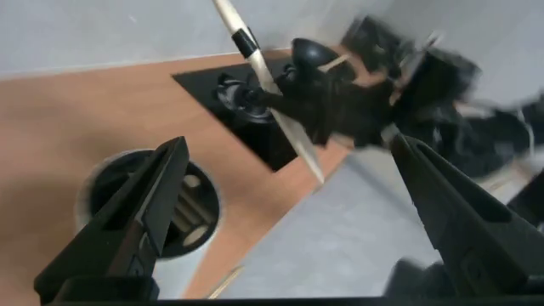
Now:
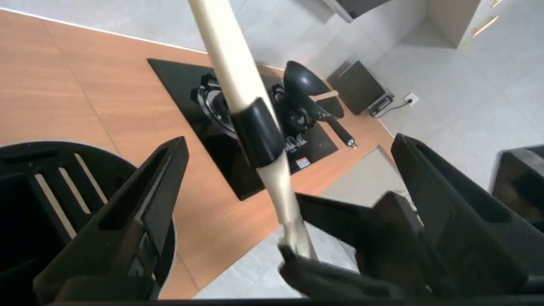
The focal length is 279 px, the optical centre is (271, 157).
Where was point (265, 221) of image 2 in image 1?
[302, 183]
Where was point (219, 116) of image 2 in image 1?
[241, 107]
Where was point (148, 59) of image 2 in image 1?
[172, 75]
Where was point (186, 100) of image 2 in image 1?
[209, 100]
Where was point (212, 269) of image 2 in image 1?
[261, 229]
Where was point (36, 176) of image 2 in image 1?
[128, 175]
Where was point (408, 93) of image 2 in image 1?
[430, 33]
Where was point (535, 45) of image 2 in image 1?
out of view
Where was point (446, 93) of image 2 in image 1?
[470, 20]
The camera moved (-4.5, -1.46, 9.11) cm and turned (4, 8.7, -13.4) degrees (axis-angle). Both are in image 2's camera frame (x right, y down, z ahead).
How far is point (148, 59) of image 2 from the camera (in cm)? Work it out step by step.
Same point in image 1: (172, 75)
Lens distortion: small
With the camera's turn undone = (172, 75) rotated by (-4, -8.7, 13.4) degrees = (145, 65)
Shift in y = 65 - 59 = 6 px, too small to triangulate
Depth by eye ≈ 64.5 cm
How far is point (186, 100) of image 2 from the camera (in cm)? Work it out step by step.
Same point in image 1: (209, 100)
Lens distortion: small
With the camera's turn undone = (209, 100) rotated by (-4, -8.7, 13.4) degrees = (178, 100)
Shift in x = 178 - 186 = -8 px, too small to triangulate
Depth by eye ≈ 64.9 cm
